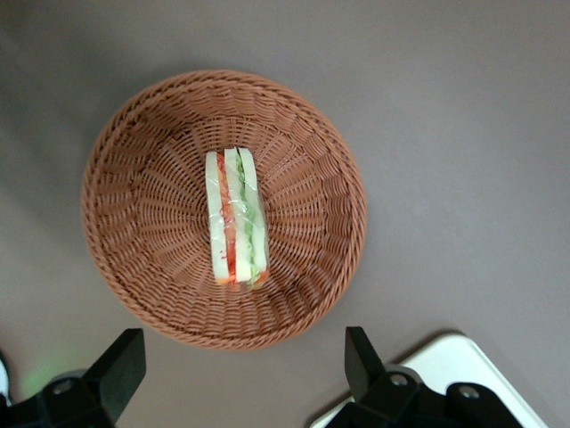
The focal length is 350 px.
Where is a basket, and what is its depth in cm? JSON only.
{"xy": [134, 178], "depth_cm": 38.1}
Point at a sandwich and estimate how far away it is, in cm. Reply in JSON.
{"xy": [236, 218], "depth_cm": 30.9}
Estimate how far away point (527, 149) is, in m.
0.372
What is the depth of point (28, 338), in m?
0.457
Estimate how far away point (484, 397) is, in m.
0.094
